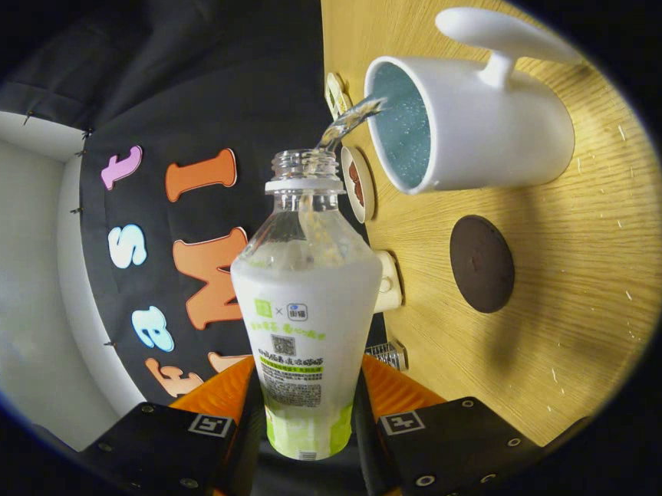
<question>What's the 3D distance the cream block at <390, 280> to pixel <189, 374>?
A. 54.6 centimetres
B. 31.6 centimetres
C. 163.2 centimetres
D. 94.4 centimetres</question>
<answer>D</answer>
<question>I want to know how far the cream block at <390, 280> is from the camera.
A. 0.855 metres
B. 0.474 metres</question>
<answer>B</answer>
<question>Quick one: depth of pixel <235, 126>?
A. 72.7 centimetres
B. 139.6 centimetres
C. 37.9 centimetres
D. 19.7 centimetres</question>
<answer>A</answer>
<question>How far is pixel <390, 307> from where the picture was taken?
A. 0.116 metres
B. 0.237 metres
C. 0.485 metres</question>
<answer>C</answer>
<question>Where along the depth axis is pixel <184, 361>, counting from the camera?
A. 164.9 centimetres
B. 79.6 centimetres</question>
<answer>B</answer>
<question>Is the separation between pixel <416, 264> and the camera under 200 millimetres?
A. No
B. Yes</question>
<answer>A</answer>
